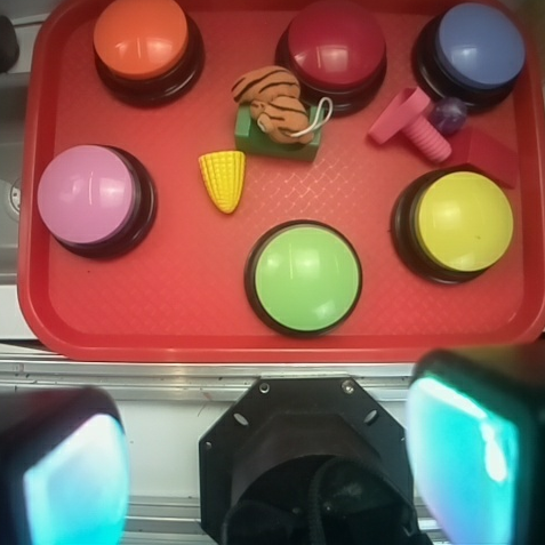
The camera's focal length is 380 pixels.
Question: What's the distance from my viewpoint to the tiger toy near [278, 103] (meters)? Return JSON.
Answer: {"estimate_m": 0.244}

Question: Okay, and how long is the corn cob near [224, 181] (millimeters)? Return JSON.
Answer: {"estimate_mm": 42}

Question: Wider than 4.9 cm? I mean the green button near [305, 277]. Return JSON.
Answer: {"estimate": true}

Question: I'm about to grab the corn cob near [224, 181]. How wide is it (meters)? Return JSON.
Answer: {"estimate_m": 0.028}

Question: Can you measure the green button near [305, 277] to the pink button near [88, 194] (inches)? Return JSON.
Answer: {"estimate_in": 6.2}

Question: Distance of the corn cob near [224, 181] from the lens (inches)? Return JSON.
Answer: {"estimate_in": 10.4}

